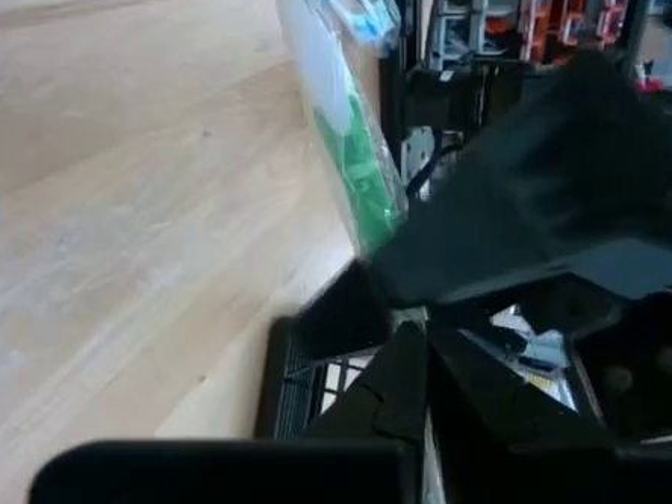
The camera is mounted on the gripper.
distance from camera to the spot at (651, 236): 104 millimetres
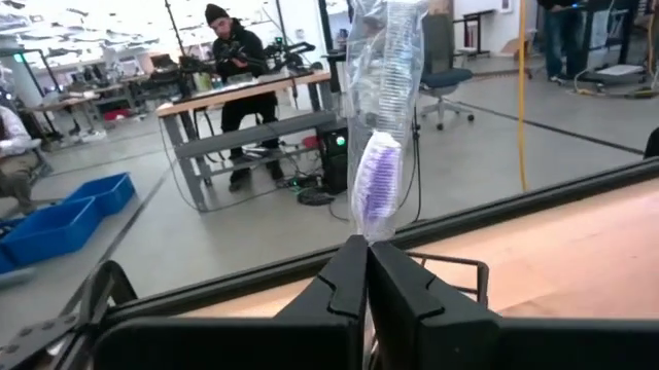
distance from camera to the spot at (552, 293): 289 millimetres
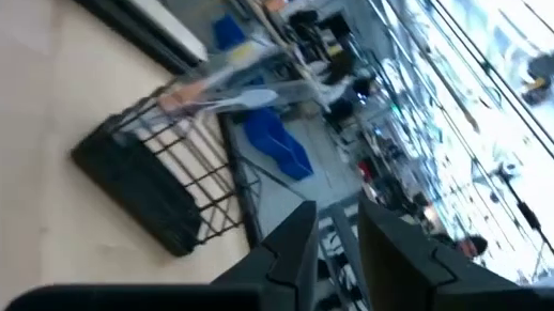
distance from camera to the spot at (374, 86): 4283 millimetres
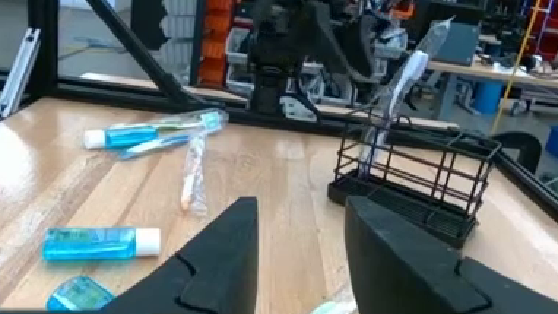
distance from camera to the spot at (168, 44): 2750 millimetres
